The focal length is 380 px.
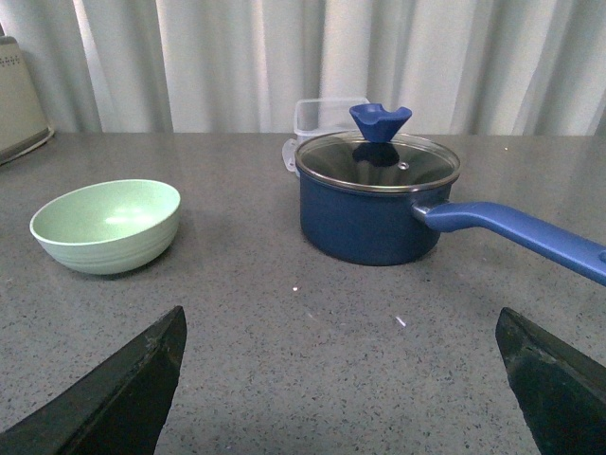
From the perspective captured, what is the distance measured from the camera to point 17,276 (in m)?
0.368

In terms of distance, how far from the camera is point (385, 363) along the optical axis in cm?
27.8

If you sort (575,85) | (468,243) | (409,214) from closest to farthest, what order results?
(409,214) → (468,243) → (575,85)

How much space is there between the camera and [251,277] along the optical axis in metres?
0.367

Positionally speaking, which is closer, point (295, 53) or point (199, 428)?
point (199, 428)

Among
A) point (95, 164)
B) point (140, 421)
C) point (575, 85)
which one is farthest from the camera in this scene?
point (575, 85)

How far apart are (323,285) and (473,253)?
0.560 feet

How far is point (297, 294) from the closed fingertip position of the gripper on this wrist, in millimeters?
248

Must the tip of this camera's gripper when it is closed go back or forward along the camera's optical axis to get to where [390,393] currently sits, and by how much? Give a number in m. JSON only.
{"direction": "forward", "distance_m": 0.155}

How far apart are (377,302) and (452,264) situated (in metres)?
0.102

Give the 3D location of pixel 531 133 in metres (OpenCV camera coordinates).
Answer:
(0.494, -0.214, 0.809)

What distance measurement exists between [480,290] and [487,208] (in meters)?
0.098

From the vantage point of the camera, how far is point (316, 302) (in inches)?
13.20

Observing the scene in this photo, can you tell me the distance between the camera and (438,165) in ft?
1.233

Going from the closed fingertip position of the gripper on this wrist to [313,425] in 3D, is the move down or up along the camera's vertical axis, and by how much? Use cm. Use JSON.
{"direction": "down", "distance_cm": 9.9}

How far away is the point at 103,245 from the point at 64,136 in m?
0.585

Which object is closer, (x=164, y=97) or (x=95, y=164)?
(x=95, y=164)

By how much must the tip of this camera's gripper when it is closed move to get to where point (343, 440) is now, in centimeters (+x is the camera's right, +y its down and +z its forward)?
(1.6, 10.4, 12.8)

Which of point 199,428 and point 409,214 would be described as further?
point 409,214

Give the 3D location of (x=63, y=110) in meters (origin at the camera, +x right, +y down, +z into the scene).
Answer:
(-0.499, -0.254, 0.778)

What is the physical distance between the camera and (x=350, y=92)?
28.54 inches

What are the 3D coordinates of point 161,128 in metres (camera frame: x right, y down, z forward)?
(-0.309, -0.225, 0.817)

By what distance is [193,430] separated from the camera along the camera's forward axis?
23.4 cm

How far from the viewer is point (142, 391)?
77 mm

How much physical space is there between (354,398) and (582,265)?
16.6cm

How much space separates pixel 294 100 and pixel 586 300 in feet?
1.946

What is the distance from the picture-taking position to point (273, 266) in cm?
38.2
